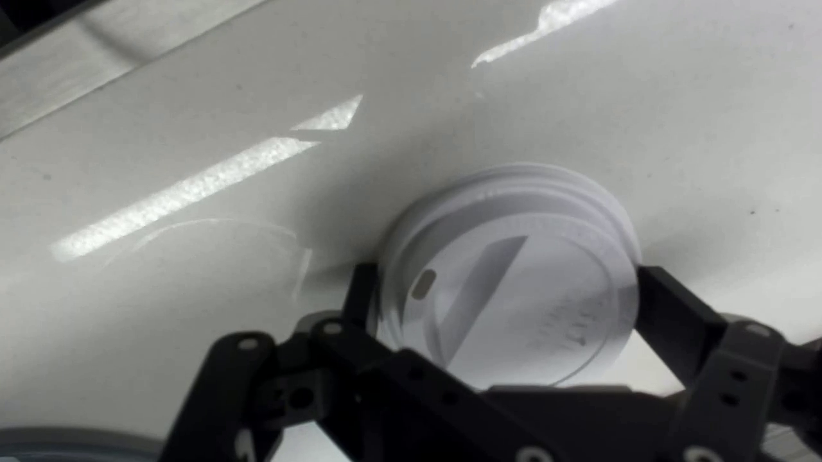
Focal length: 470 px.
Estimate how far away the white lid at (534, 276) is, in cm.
14.9
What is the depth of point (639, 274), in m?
0.154
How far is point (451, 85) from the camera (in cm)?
13.3
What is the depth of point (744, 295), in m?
0.171
